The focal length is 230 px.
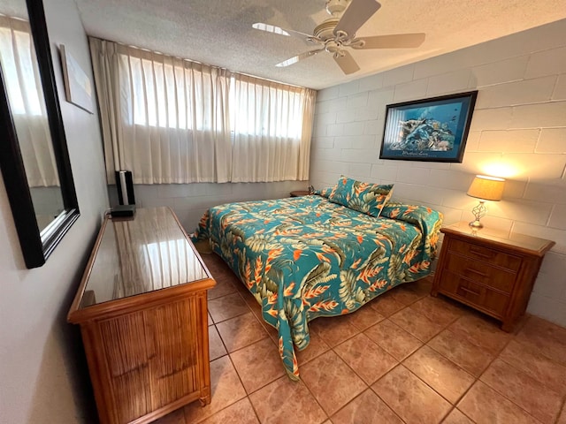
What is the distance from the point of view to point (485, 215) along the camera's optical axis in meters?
2.23

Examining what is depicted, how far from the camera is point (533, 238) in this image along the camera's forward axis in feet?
6.36

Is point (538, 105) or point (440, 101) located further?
point (440, 101)

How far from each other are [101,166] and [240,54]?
1.88 metres

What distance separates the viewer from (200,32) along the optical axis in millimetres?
2145

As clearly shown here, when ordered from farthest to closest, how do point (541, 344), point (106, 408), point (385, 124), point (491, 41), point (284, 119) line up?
1. point (284, 119)
2. point (385, 124)
3. point (491, 41)
4. point (541, 344)
5. point (106, 408)

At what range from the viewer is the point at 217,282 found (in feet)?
7.82

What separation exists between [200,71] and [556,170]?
12.1ft

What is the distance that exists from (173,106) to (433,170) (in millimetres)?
3144

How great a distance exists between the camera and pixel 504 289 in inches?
71.6

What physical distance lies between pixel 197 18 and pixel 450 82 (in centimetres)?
247

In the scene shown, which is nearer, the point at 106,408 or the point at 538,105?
the point at 106,408

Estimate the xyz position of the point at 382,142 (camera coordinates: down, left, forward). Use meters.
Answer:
(-0.91, -1.30, 3.05)

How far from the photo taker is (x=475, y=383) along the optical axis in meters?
1.41

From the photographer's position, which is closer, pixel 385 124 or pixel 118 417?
pixel 118 417

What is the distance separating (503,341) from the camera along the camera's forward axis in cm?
175

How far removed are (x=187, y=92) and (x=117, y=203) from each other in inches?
63.7

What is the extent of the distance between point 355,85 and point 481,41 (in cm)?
145

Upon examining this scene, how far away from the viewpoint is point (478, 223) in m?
2.18

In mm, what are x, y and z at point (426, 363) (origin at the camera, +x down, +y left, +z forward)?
(999, -946, 1540)

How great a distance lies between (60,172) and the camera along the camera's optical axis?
103 centimetres

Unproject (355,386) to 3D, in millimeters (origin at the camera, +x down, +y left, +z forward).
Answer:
(1027, -424, 1375)

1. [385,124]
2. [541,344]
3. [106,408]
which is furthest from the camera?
[385,124]
